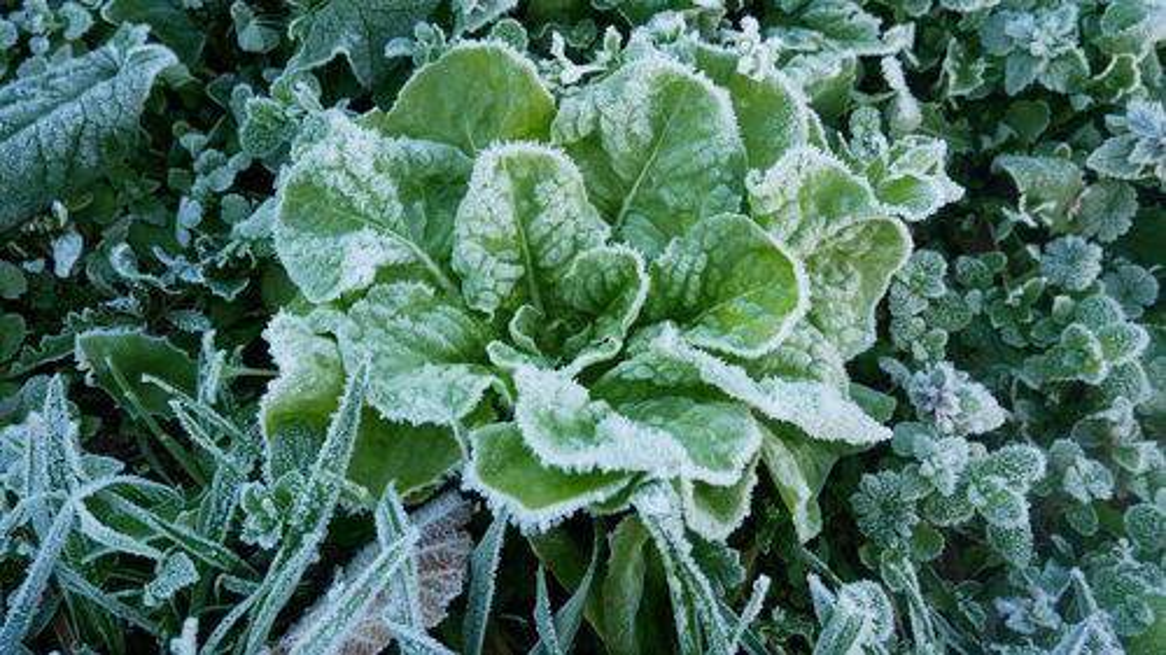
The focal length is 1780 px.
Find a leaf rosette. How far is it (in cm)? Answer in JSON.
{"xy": [586, 285], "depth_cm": 70.2}
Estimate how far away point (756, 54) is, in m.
0.72
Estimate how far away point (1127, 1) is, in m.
0.83
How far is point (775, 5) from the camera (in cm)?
83.8
